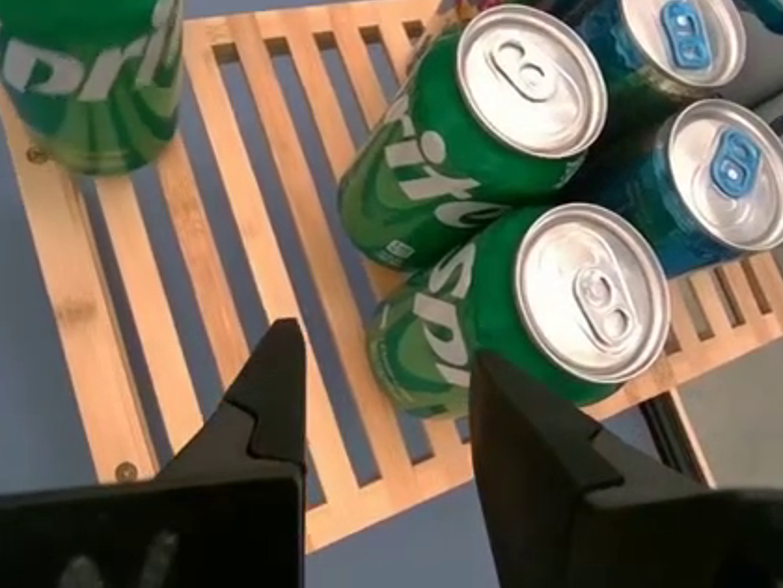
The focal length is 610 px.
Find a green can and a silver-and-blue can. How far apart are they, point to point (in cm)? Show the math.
Green can: pixel (101, 124), depth: about 20.6 cm
Silver-and-blue can: pixel (698, 182), depth: about 18.9 cm
Offset across the image: about 19.7 cm
Depth offset = 20.6 - 18.9 = 1.7 cm
Distance = sqrt(offset across the image^2 + depth offset^2) = sqrt(19.7^2 + 1.7^2) = 19.8 cm
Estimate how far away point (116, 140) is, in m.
0.22
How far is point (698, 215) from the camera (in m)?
0.18
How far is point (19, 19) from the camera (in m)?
0.15
